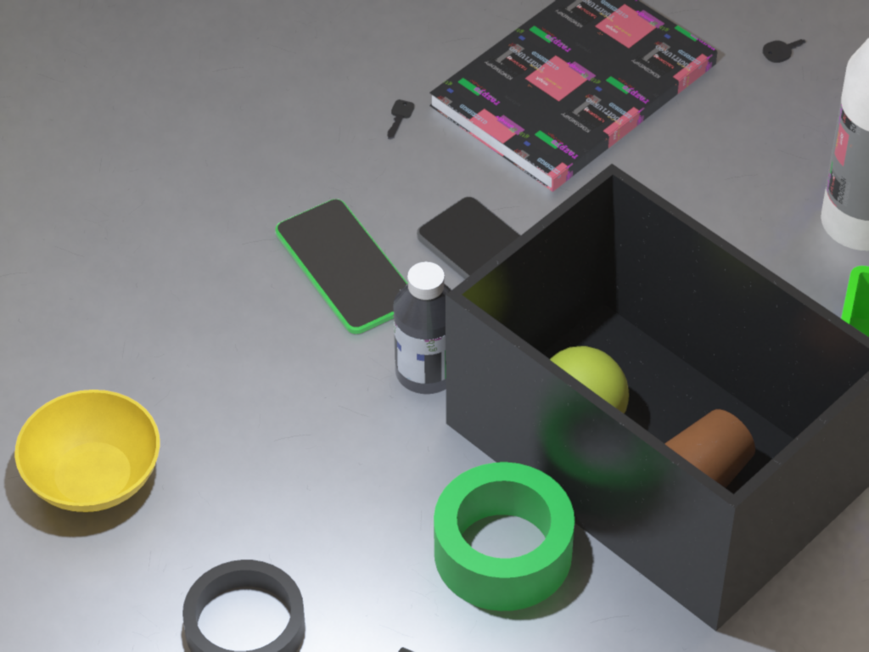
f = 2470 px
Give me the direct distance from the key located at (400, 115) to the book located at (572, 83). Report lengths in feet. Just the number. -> 0.5
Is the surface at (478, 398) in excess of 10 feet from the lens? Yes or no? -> No
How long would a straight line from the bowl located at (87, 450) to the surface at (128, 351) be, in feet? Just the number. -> 0.4
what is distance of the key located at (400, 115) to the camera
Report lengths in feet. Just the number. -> 7.7
